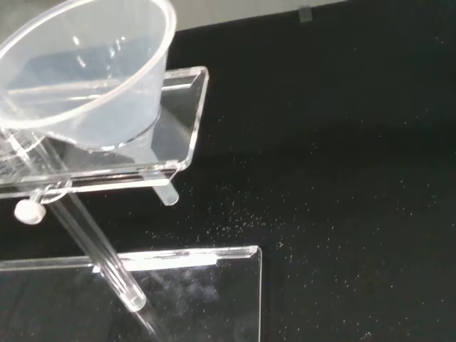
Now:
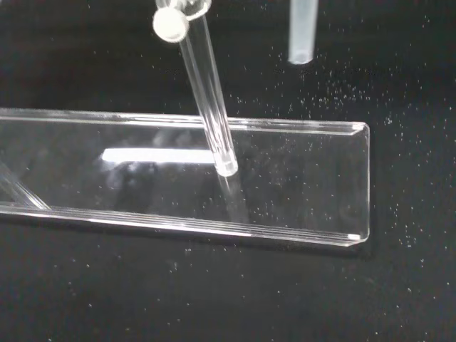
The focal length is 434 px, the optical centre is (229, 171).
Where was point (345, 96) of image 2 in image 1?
[244, 224]
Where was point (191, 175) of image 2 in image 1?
[103, 313]
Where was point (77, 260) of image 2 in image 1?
out of view
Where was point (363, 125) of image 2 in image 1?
[257, 247]
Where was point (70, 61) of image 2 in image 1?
[7, 211]
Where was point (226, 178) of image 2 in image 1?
[136, 312]
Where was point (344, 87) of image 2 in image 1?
[244, 215]
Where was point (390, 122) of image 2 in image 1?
[281, 245]
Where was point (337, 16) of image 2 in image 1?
[240, 151]
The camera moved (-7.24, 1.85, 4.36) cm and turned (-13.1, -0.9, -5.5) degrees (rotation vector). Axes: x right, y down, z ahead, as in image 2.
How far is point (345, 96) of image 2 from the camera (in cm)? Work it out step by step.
Same point in image 1: (244, 224)
Lens distortion: small
With the camera's turn undone = (244, 224) rotated by (13.1, 0.9, 5.5) degrees = (250, 126)
Parallax in x = 250 - 345 = -95 px
Pixels from centre = 250 - 229 = 21 px
Depth = (focal length * move right - pixels from centre * move ahead) / parallax = (434 * (-7.24) - 21 * 4.36) / (-95) = (-3142.16 - 91.56) / (-95) = -3233.72 / (-95) = 34.0 cm
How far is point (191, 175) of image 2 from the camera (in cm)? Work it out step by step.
Same point in image 1: (103, 313)
Lens distortion: small
With the camera's turn undone = (103, 313) rotated by (13.1, 0.9, 5.5) degrees = (108, 197)
Parallax in x = 108 - 191 = -83 px
Pixels from centre = 108 - 229 = -121 px
Depth = (focal length * move right - pixels from centre * move ahead) / parallax = (434 * (-7.24) - (-121) * 4.36) / (-83) = (-3142.16 - (-527.56)) / (-83) = -2614.6 / (-83) = 31.5 cm
